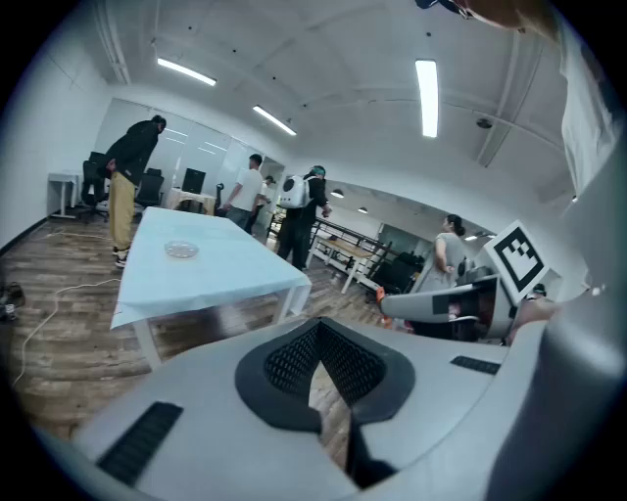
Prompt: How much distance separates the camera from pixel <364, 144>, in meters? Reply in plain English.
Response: Its depth is about 3.08 metres.

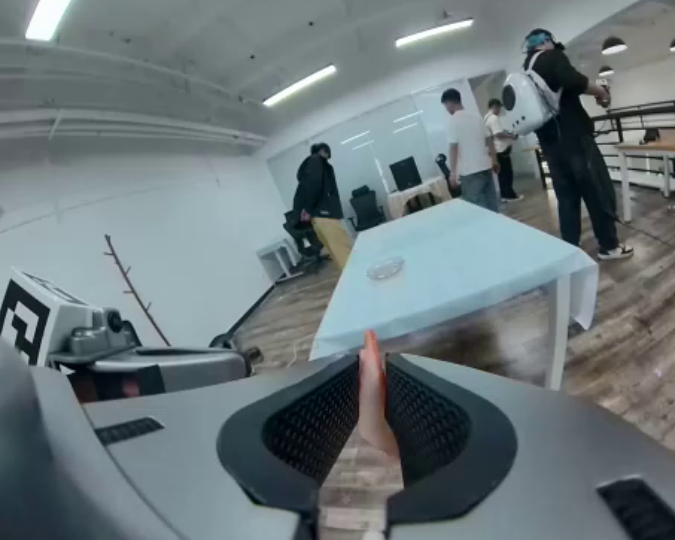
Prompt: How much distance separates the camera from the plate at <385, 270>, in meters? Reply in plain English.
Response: Its depth is about 0.83 metres.

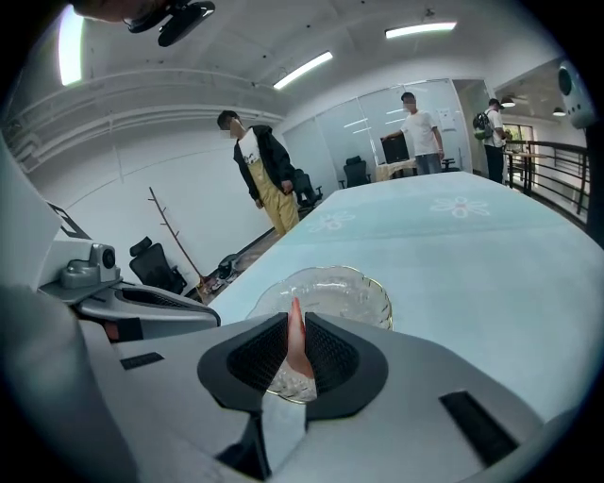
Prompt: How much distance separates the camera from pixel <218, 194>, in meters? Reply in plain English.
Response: Its depth is about 2.23 metres.

